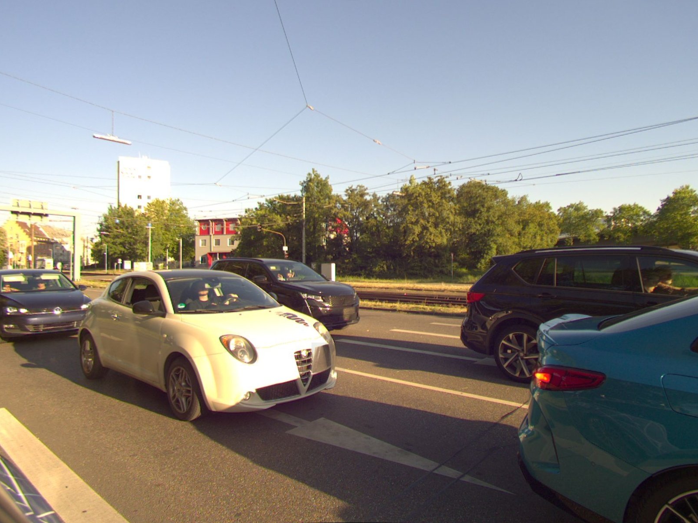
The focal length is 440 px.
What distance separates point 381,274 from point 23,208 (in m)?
34.1

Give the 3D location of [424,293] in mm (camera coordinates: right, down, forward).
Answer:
(4324, 1807, 24817)

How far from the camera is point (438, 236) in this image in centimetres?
4587

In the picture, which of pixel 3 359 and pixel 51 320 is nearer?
pixel 3 359

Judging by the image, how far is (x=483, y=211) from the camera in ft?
160

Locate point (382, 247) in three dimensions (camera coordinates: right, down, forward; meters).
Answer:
(4.07, -1.63, 52.63)

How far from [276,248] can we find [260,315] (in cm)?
5935

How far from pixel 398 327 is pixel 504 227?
41.3 meters

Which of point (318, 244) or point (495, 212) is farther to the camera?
point (318, 244)

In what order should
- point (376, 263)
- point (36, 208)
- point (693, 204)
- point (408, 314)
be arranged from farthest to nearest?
point (693, 204) > point (376, 263) > point (36, 208) > point (408, 314)

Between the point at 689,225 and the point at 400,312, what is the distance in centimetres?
7866

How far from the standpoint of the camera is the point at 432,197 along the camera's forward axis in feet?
151

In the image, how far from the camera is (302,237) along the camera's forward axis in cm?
6148

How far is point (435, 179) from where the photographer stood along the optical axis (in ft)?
156

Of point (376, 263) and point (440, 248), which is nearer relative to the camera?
point (440, 248)

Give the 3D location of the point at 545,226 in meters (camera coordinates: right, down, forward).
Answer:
(27.05, -4.60, 59.28)

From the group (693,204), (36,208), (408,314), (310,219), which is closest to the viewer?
(408,314)

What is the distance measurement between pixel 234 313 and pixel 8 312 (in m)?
6.56

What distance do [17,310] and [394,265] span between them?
43.7 metres

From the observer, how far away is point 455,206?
1965 inches

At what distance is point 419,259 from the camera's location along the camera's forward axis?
159ft

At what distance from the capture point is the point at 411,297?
2231cm

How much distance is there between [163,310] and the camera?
15.1 ft
